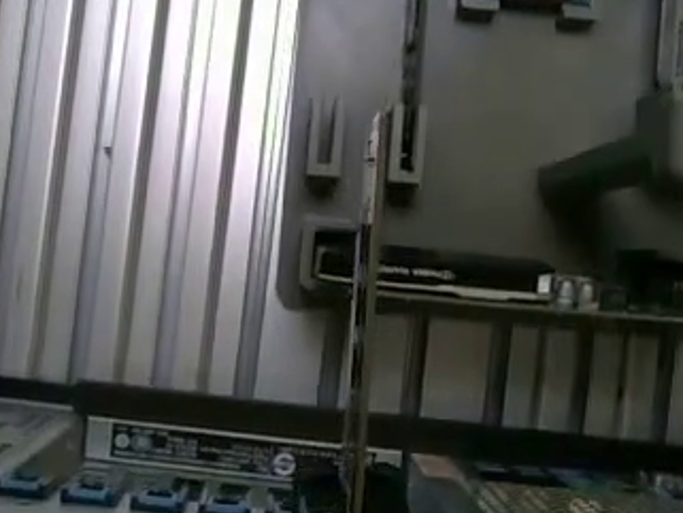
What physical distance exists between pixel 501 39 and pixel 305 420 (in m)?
0.20

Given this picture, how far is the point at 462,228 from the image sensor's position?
15.50 inches

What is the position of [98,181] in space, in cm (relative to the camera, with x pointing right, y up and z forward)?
(-11.4, 3.5, 38.8)

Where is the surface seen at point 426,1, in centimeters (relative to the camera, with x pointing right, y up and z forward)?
(3.9, 12.0, 39.6)

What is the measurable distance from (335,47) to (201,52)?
0.06 m

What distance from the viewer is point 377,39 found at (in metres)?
0.39

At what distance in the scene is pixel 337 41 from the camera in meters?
0.39

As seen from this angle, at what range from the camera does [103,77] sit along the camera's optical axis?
0.39m

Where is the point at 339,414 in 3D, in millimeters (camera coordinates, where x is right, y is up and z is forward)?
(-1, -72, 382)

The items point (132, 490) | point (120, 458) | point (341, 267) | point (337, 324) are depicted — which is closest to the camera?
point (132, 490)

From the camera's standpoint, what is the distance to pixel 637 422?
407 mm

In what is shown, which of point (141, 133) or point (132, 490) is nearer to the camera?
point (132, 490)

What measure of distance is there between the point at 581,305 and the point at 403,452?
108 mm

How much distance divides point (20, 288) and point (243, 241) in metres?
0.11

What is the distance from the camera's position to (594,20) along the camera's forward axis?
0.39 metres

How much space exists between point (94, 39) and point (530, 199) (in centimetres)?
21.8

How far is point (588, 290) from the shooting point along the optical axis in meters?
0.33

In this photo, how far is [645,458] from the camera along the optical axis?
0.39m

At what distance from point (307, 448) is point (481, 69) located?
0.19 m

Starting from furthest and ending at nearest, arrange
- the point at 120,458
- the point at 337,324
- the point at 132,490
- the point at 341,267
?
the point at 337,324 > the point at 120,458 > the point at 341,267 > the point at 132,490

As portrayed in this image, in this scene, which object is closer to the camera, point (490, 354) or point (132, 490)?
point (132, 490)

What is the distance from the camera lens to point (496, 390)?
402mm
